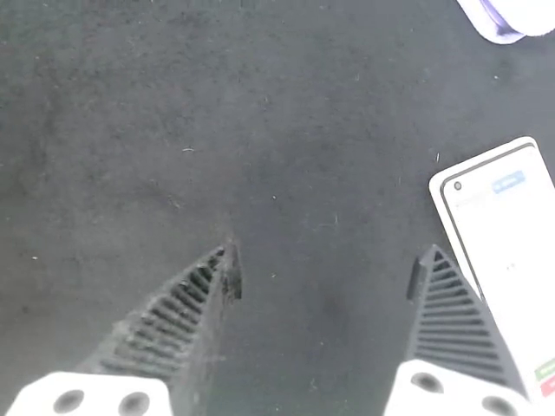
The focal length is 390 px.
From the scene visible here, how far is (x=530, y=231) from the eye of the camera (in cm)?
21.9

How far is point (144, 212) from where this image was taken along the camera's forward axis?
18.5 centimetres

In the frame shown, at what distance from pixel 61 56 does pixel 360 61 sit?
149mm

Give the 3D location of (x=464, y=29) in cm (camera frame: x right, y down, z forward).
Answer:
(11.0, -10.0, 22.8)

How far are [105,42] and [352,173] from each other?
0.14m

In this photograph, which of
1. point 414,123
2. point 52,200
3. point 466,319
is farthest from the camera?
point 414,123

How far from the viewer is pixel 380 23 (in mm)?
218

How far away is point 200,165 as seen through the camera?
193 millimetres

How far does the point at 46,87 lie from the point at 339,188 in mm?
148

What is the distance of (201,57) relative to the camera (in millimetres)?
197

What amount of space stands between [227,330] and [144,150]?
0.10m

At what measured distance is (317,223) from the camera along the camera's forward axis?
203 mm

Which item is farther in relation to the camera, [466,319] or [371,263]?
[371,263]

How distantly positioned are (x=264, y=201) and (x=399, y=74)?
0.10m

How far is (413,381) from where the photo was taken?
0.249ft

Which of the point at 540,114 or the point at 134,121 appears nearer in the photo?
the point at 134,121

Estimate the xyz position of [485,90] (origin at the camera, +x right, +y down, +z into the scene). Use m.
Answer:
(0.122, -0.064, 0.227)

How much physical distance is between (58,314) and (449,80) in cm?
23.2

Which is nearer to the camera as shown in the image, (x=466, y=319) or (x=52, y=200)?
(x=466, y=319)

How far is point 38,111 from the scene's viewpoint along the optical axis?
0.586 ft

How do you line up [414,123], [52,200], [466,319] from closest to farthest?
[466,319] < [52,200] < [414,123]

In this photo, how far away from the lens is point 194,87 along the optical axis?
0.20m

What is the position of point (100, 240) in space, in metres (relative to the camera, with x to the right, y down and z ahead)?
(-0.078, 0.017, 0.179)
